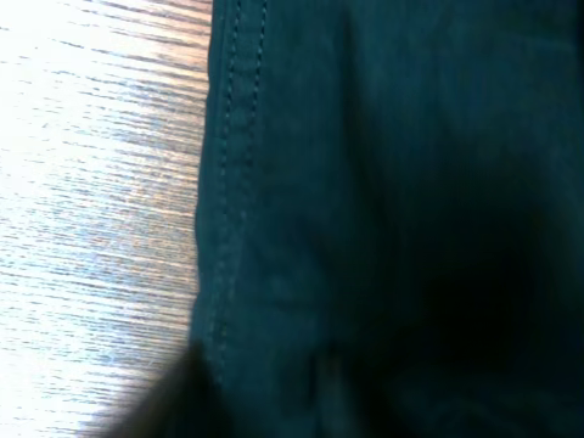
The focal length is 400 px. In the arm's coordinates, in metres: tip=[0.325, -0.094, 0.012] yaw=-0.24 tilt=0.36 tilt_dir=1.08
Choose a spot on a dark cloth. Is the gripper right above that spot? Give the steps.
Dark cloth: pixel (417, 310)
Going straight down, the gripper lands at: (255, 326)
Gap right in the picture ≈ 0.051 m
Gap up in the picture ≈ 0.003 m
Picture right, in the arm's axes = (cos(yaw), sin(yaw)) = (cos(-0.24), sin(-0.24)) = (0.971, -0.238)
Picture up, in the arm's axes = (-sin(yaw), cos(yaw)) = (0.238, 0.971)
Move = gap right × picture right + gap up × picture up = 0.051 × (0.971, -0.238) + 0.003 × (0.238, 0.971) = (0.050, -0.009) m
New position = tip + move = (0.325, -0.094) + (0.050, -0.009) = (0.375, -0.103) m
Distance to move = √(0.050² + (-0.009)²) = 0.051 m
Lined up (within 0.02 m)? 0.051 ≥ 0.02, so no
